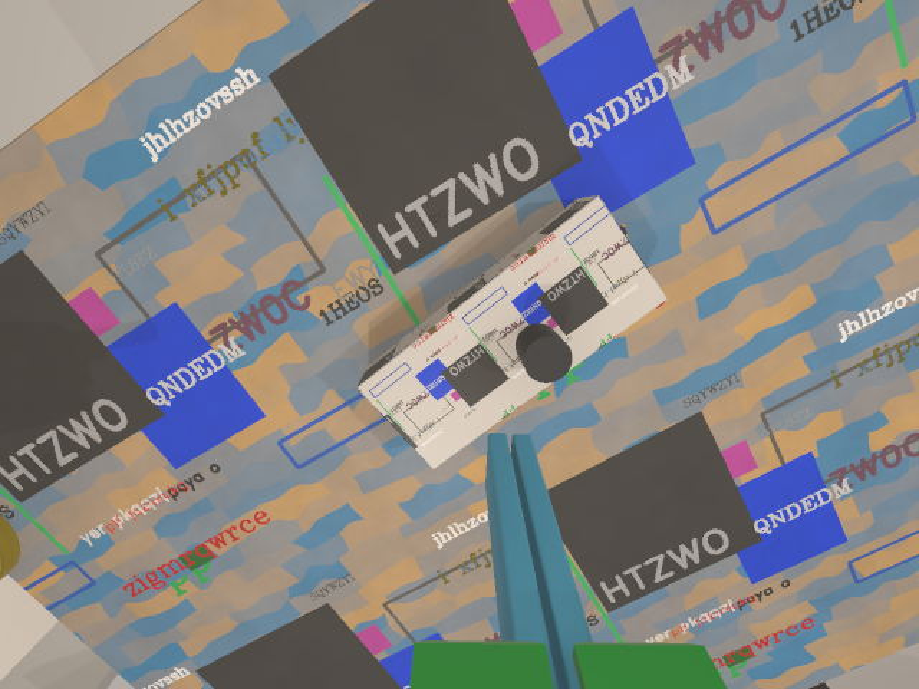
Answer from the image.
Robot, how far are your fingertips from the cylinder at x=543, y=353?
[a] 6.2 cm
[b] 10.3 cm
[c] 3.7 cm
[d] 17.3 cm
[d]
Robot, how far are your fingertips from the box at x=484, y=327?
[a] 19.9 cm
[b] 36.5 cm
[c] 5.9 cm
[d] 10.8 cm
[a]
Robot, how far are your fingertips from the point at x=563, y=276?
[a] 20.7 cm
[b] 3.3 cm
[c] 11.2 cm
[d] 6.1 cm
[a]
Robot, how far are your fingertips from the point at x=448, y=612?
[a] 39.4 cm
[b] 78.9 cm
[a]
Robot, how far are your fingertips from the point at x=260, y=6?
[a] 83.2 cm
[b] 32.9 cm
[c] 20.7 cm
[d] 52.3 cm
[b]
